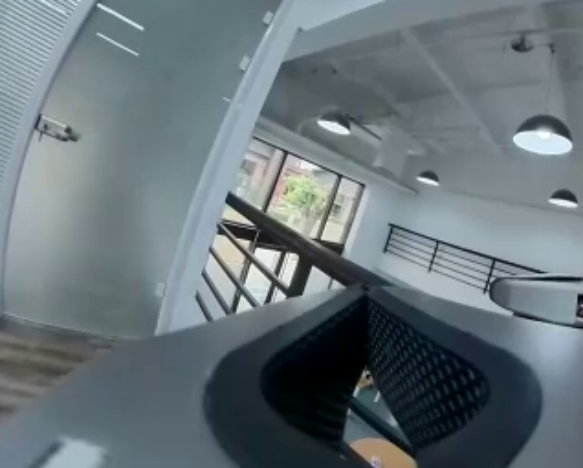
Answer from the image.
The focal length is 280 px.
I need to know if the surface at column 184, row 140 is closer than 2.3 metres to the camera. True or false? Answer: True
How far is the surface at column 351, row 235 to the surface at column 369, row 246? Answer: 0.65 metres
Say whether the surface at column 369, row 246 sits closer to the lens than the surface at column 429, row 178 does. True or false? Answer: False
